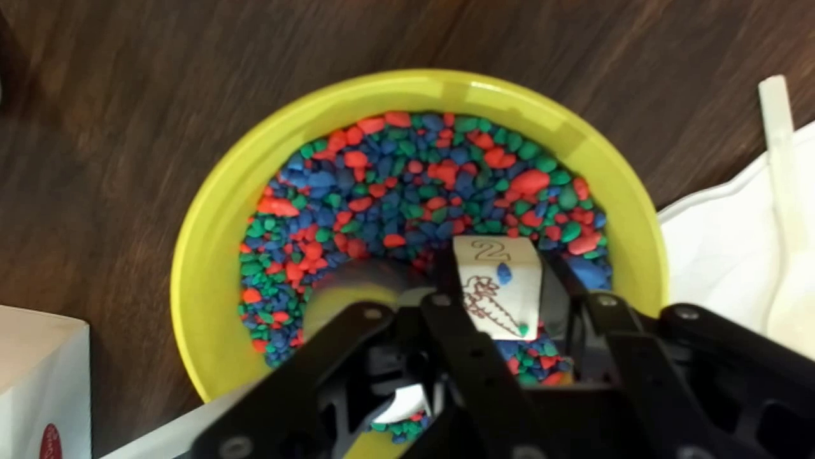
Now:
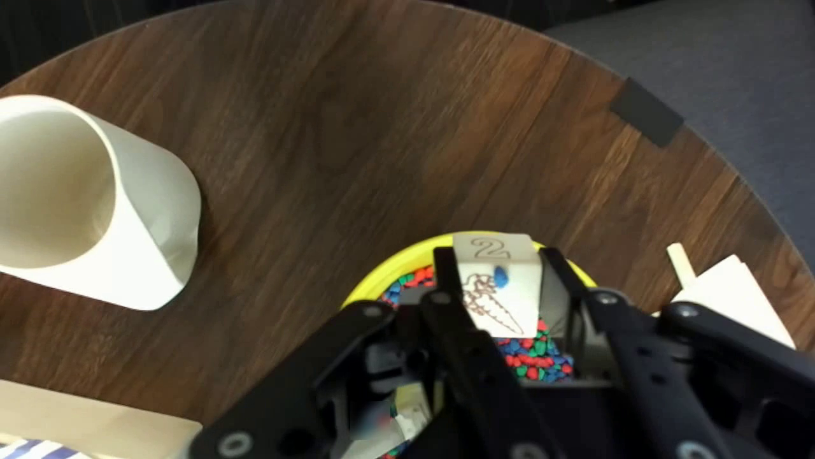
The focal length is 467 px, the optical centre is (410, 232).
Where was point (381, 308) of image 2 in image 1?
on the gripper
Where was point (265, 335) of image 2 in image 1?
[142, 216]
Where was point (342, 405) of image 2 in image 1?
on the gripper
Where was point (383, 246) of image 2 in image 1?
[297, 84]
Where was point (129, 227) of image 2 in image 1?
out of view
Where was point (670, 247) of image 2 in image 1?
[764, 83]
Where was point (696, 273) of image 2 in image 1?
[797, 124]
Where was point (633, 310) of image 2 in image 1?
on the gripper
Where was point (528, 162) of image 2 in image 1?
out of view
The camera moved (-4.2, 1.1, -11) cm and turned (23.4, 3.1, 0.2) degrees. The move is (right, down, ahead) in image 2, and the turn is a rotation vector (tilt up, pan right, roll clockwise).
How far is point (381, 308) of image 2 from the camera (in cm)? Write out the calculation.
In image 1: it moves with the camera, so can't triangulate
Depth by eye: about 12.0 cm
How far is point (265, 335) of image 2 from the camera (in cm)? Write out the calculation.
In image 1: (142, 216)
Lens distortion: small
With the camera's turn undone = (142, 216) rotated by (-23.4, -3.1, -0.2) degrees = (85, 420)
Shift in x = 85 - 265 = -180 px
Pixels from centre = 85 - 410 = -325 px
Depth = (focal length * move right - pixels from centre * move ahead) / shift = (467 * (-4.2) - (-325) * (-11)) / (-180) = (-1961.4 - 3575) / (-180) = -5536.4 / (-180) = 30.8 cm
